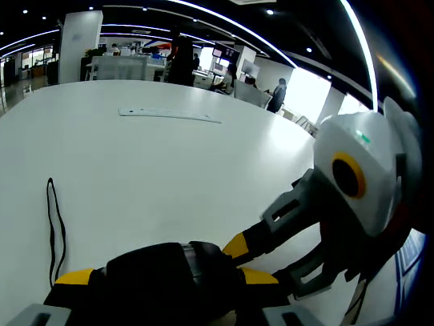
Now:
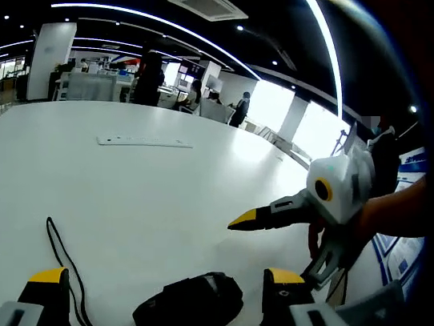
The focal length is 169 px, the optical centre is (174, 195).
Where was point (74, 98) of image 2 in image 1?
[105, 79]
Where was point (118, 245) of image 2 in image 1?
[114, 210]
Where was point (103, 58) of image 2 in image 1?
[135, 43]
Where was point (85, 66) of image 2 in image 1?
[116, 51]
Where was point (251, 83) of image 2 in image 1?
[288, 70]
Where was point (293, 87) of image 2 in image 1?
[329, 77]
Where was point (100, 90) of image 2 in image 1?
[132, 72]
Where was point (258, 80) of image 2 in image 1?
[294, 67]
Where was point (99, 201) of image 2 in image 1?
[106, 165]
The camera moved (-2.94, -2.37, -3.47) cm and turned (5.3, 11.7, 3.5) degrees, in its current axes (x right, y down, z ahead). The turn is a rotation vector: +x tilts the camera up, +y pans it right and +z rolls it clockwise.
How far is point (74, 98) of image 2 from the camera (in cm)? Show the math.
In image 1: (105, 79)
Lens distortion: too large to triangulate
Estimated depth ~ 110.6 cm
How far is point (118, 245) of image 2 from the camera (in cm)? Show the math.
In image 1: (114, 210)
Lens distortion: too large to triangulate
Estimated depth ~ 19.2 cm
